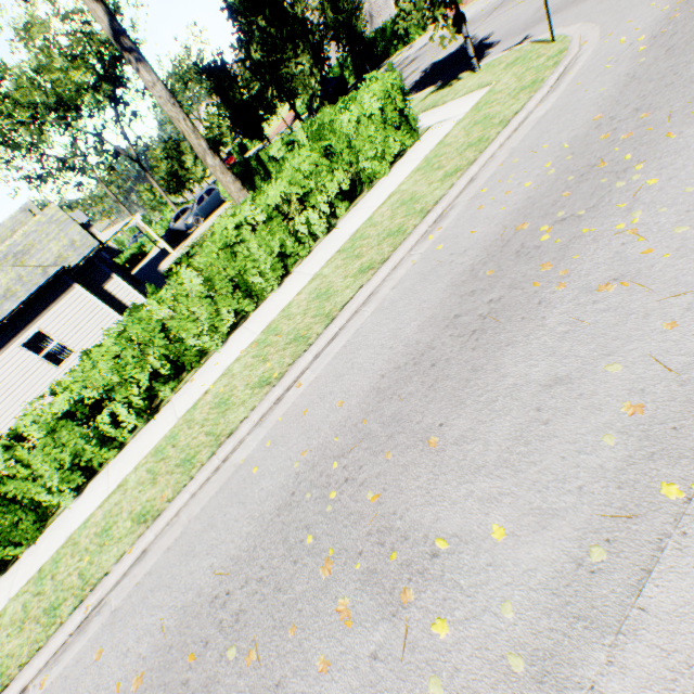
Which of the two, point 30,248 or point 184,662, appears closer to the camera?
point 184,662

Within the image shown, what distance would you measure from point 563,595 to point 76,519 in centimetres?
794

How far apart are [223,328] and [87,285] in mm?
10389

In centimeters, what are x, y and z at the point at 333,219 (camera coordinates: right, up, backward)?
(-37, 349, -951)

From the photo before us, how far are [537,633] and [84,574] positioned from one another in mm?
6165

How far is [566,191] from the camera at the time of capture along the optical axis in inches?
182

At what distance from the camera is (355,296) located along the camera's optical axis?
5867 millimetres

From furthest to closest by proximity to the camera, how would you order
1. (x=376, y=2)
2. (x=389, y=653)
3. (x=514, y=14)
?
1. (x=376, y=2)
2. (x=514, y=14)
3. (x=389, y=653)

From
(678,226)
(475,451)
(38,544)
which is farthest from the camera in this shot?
(38,544)

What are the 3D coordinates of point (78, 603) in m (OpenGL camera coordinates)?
(-3.71, -3.55, -4.80)

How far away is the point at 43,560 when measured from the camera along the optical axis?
6.23 meters

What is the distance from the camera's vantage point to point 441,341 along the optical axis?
13.7ft

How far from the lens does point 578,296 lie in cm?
348

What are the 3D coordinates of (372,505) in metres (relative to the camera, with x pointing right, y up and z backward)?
(0.24, -1.51, -3.30)

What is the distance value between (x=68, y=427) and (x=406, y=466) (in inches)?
267

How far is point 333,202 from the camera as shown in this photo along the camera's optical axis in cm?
868

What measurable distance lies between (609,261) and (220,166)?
13171mm

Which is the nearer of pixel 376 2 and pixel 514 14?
pixel 514 14

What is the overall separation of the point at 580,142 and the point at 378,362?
4.50 metres

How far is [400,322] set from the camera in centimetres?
488

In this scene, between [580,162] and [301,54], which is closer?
[580,162]

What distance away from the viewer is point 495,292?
13.8 feet

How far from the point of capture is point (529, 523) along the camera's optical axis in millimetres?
2500
